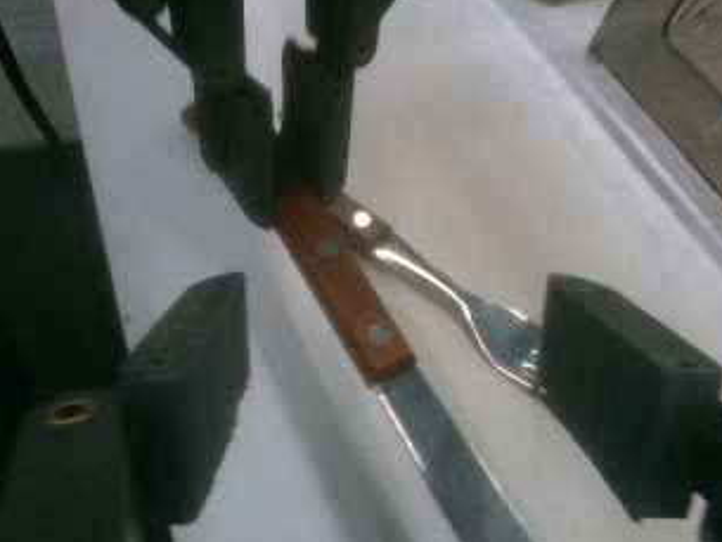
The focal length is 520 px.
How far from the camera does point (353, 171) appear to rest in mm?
213

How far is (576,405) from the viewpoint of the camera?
0.09 metres

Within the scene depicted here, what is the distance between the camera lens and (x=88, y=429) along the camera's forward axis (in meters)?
0.06

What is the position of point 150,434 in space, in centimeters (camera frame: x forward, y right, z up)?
(6.5, -2.7, -2.1)

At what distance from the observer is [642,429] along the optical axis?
71mm

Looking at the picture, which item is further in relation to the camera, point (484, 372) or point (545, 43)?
point (545, 43)

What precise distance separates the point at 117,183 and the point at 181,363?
0.15 meters

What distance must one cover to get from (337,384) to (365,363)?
0.05 m

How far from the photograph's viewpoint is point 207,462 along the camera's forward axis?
74 mm

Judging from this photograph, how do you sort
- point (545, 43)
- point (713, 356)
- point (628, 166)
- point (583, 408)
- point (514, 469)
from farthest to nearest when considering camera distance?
point (545, 43) → point (628, 166) → point (713, 356) → point (514, 469) → point (583, 408)

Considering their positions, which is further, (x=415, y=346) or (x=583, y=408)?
(x=415, y=346)

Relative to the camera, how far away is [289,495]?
15.1 cm

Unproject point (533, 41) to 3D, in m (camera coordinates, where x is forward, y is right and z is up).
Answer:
(0.269, 0.090, 0.119)

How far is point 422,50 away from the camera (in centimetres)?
25.5

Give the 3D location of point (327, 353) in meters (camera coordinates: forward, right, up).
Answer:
(0.174, -0.011, -0.028)

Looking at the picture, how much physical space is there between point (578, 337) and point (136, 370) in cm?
6.8

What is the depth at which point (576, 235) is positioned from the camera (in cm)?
21.1

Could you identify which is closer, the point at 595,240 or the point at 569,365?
the point at 569,365

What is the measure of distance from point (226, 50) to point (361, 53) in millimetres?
38

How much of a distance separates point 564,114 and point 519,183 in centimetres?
5.2

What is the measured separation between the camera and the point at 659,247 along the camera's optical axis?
214 mm

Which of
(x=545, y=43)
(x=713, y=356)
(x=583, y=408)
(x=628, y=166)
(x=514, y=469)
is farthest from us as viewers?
(x=545, y=43)
